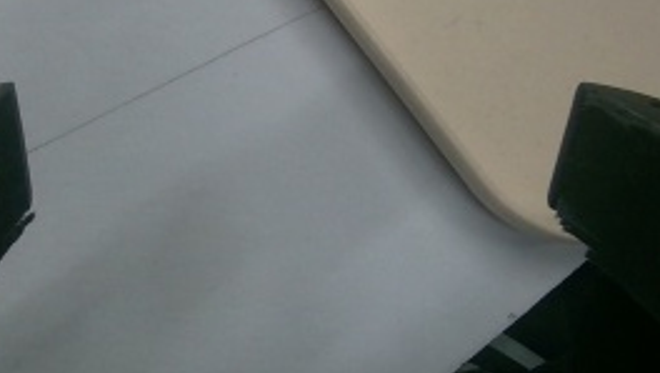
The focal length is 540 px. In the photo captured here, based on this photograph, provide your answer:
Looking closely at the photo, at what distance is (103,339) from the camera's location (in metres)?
0.12

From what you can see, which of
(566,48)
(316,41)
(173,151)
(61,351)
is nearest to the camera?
(61,351)

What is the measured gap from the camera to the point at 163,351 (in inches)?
4.98

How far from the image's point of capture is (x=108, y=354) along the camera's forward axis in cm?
12.3

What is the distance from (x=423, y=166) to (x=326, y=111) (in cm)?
3.2

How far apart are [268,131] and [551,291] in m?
0.09

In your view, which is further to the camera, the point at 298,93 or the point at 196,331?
the point at 298,93

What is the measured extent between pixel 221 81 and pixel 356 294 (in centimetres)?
6.8

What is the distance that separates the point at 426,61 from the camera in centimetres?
17.0

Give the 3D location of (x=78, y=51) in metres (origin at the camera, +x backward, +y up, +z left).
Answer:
(-0.140, 0.037, 0.069)

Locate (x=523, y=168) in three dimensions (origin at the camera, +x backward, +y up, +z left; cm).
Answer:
(-16.9, 0.6, -5.6)

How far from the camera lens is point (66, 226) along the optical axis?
0.417ft

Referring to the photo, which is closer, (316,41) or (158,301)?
(158,301)

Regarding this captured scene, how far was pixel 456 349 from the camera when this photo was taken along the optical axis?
5.85 inches

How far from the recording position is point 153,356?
12.6 cm

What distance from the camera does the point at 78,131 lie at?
134mm

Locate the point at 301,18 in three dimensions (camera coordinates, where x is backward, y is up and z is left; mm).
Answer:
(-163, 51, 9)

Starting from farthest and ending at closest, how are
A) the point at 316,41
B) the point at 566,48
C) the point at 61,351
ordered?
the point at 566,48 > the point at 316,41 > the point at 61,351

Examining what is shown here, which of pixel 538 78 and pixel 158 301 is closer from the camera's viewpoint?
pixel 158 301

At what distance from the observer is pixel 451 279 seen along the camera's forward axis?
0.504 ft

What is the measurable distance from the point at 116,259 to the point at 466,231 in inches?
3.73

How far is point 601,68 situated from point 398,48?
7.1cm

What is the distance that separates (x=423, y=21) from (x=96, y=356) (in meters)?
0.14
